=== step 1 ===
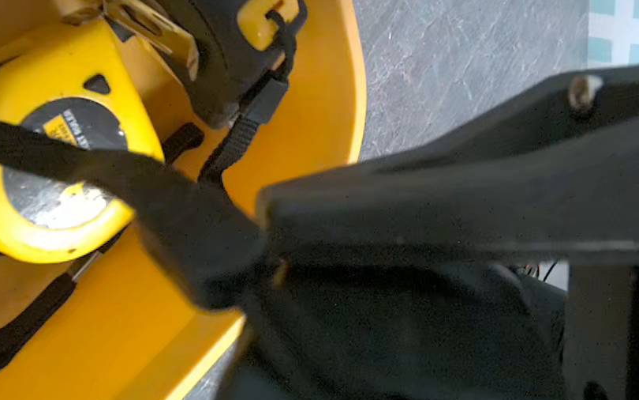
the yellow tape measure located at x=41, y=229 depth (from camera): 16 centimetres.
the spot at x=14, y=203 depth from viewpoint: 15 centimetres.
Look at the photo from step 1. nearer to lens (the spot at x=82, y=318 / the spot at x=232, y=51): The spot at x=232, y=51.
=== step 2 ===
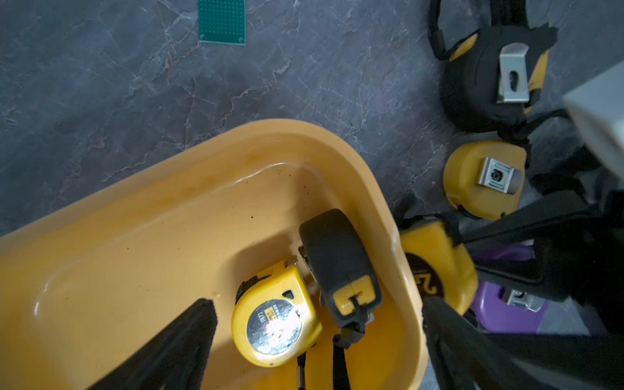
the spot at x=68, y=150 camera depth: 14 centimetres.
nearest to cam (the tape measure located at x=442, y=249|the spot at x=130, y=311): The tape measure located at x=442, y=249.
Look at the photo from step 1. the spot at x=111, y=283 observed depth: 19 centimetres.
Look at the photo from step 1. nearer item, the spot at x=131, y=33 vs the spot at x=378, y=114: The spot at x=131, y=33.
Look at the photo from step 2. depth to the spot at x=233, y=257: 16 centimetres.
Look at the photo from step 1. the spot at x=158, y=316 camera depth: 18 centimetres.
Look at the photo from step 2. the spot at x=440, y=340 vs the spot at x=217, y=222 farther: The spot at x=217, y=222.
